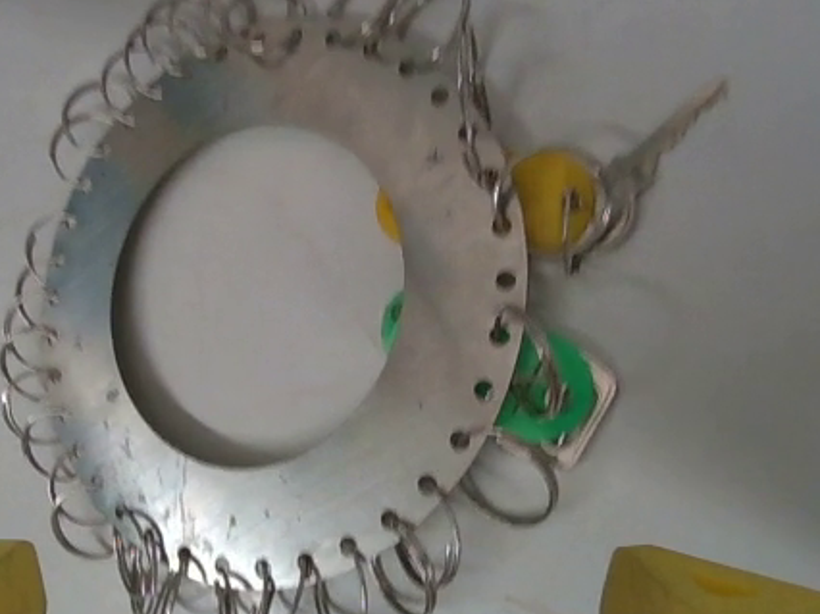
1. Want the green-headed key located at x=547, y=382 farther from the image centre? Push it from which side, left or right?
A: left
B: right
A
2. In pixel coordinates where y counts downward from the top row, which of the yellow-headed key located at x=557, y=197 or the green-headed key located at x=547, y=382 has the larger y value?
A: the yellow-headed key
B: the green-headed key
B
